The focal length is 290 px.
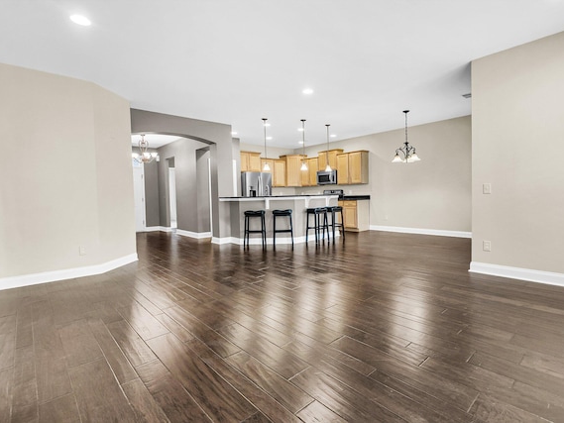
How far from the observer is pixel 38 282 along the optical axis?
3817 mm

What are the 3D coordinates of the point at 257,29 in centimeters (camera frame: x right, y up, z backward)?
(-24, 184, -292)

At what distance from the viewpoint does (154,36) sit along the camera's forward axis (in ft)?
9.90

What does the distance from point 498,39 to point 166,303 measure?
4577 millimetres

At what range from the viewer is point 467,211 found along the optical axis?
6.45m

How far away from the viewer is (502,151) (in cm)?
347

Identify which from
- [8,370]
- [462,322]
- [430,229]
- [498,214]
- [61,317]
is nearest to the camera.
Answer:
[8,370]

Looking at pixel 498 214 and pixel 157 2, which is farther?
pixel 498 214

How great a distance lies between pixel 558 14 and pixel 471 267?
9.41 ft

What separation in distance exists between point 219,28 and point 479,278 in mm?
4045

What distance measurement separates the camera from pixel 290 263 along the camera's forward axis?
14.9 ft

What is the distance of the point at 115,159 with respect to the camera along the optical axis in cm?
460

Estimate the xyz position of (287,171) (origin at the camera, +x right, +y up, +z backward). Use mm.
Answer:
(218, 1357, -9858)

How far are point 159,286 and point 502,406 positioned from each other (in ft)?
10.9

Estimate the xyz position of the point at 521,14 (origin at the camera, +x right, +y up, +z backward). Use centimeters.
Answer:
(231, 190, -269)

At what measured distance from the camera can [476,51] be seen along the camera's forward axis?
11.2 ft

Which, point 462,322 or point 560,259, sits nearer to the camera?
point 462,322

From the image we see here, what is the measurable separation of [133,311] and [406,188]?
687 centimetres

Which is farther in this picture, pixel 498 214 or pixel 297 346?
pixel 498 214

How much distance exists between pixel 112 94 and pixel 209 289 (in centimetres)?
344

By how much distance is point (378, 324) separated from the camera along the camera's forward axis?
231cm

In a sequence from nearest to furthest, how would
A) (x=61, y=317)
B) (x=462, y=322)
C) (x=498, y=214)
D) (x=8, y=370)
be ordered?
(x=8, y=370) < (x=462, y=322) < (x=61, y=317) < (x=498, y=214)

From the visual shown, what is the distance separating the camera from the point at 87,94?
4.14m
